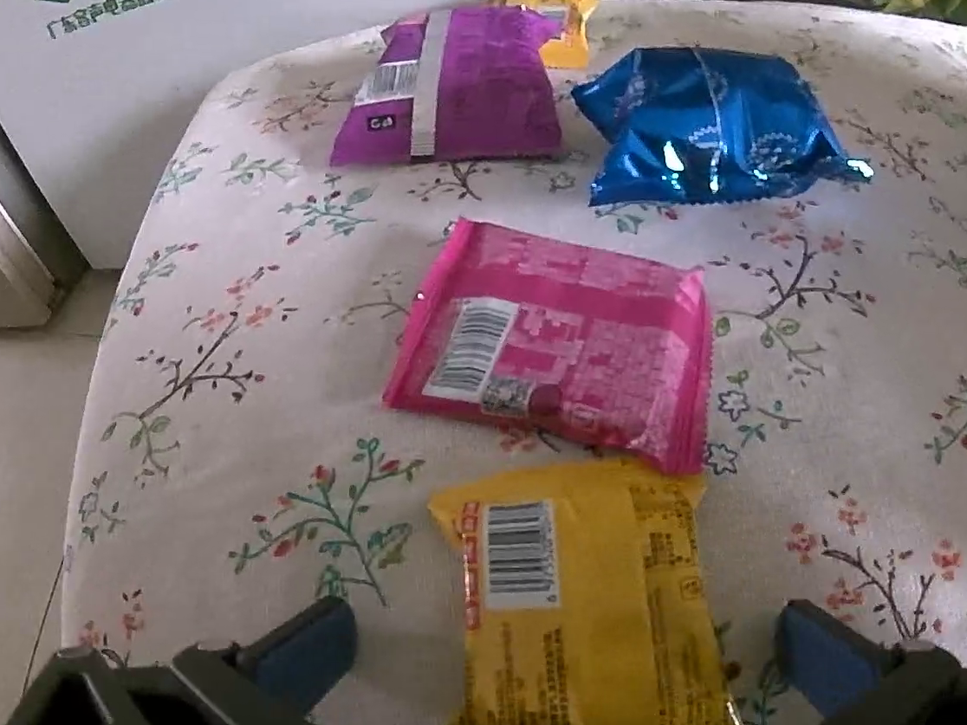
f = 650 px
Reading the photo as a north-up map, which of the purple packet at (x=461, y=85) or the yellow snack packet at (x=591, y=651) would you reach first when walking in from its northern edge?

the purple packet

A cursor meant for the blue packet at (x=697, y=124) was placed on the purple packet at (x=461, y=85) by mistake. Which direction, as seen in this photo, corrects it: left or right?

right

